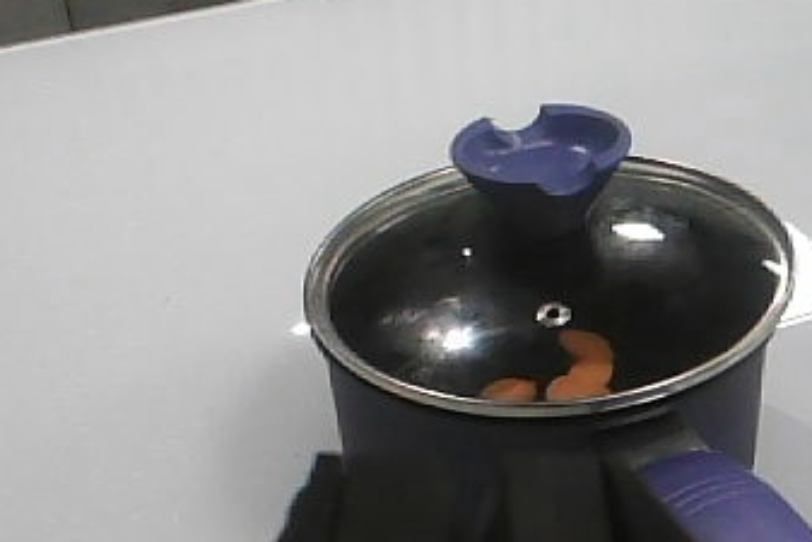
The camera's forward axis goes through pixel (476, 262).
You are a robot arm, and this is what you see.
Output the position of the lid relative to the camera: x, y, z in cm, axes x right, y up, z backward.
[1.8, -0.6, -39.5]
